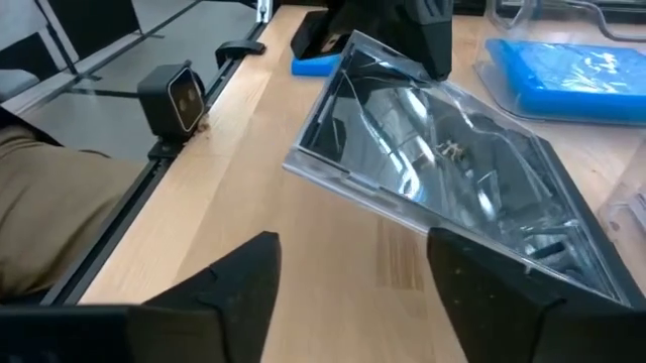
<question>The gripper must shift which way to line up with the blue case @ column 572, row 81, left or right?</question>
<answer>right</answer>
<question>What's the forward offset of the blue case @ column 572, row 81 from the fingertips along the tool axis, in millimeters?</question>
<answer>244</answer>
